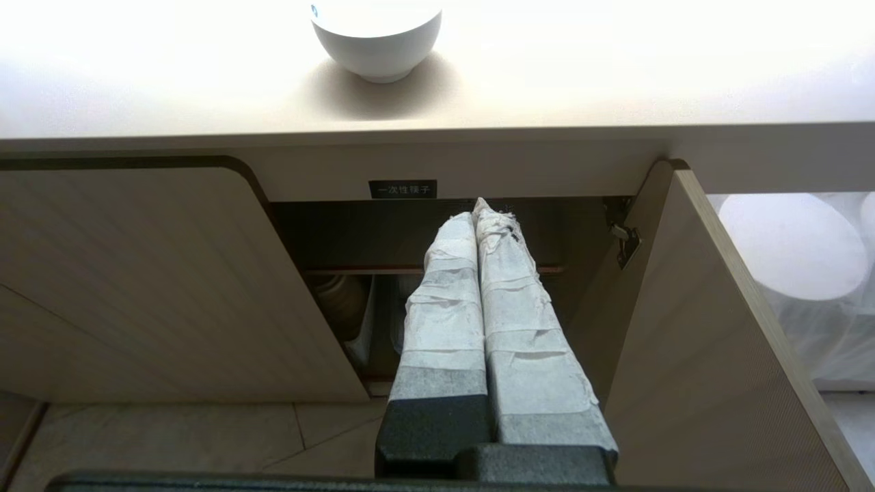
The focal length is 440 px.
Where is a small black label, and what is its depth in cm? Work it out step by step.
Pixel: (403, 188)
Edges: (370, 189), (437, 189)
Size in the image = 437 - 370 = 67 px
True size ≈ 6.3 cm
Depth = focal length * true size / size in the image = 440 * 6.3 / 67 = 41.4 cm
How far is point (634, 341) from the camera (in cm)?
47.2
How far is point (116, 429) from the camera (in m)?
1.101
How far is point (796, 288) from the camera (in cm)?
78.0
